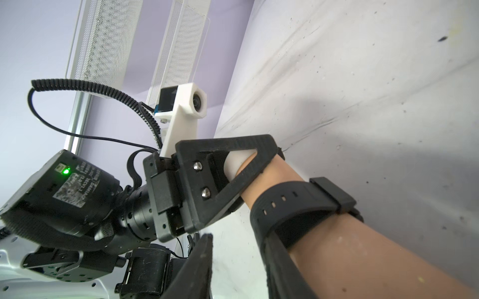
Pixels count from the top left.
Reading the scene right to left like a line of text, which comes first, the black rubber watch at pixel column 298, row 197 or the peach mannequin forearm at pixel column 375, row 258?
Answer: the peach mannequin forearm
If you scanned the image starting at its right edge, which would you reach last, the peach mannequin forearm at pixel column 375, row 258 or the black rubber watch at pixel column 298, row 197?
Answer: the black rubber watch
